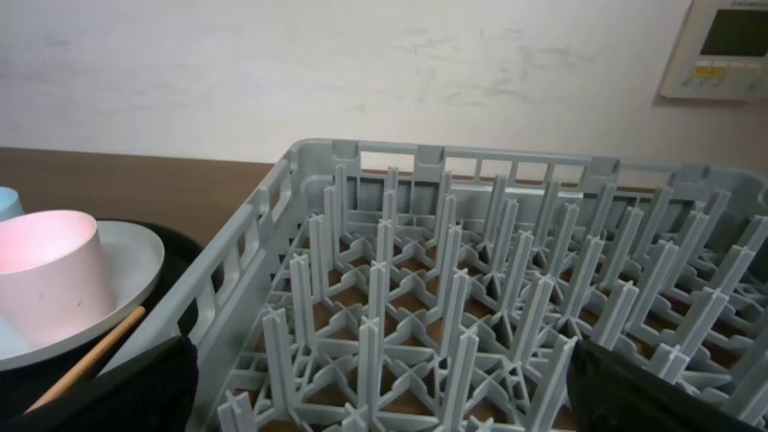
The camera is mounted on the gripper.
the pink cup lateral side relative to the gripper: Left.
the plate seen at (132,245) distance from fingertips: 39.8 cm.
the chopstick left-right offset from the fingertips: Left: 21.1 cm.
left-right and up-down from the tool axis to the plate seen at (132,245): Left: 25.8 cm, down: 12.3 cm.
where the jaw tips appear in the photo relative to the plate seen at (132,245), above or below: Below.
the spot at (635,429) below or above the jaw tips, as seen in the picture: Below.
